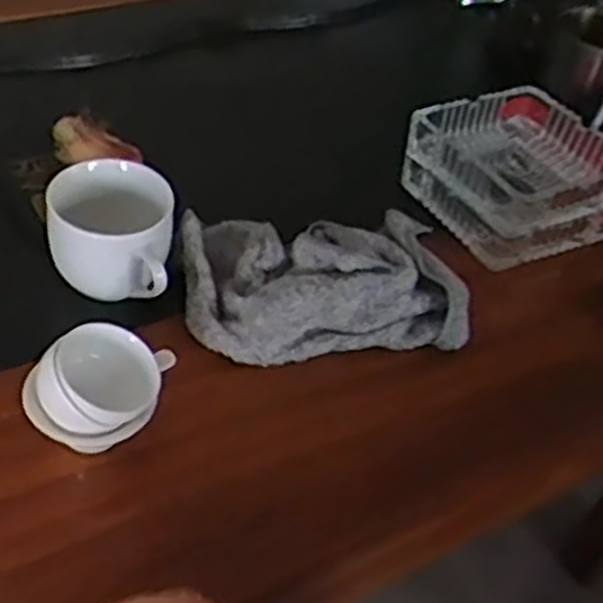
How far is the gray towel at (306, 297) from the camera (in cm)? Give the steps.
Edge pixels: (185, 291), (469, 291)
True size ≈ 18.2 cm
Size in pixels = 469 - 185 = 284 px
Focal length ≈ 890 px
Distance from the camera = focal length · true size / size in pixels = 890 · 18.2 / 284 = 57.0 cm
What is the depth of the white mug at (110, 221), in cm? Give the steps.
Edge pixels: (110, 159), (110, 302)
True size ≈ 8.8 cm
Size in pixels = 302 - 159 = 143 px
Distance from the camera = focal length · true size / size in pixels = 890 · 8.8 / 143 = 54.8 cm
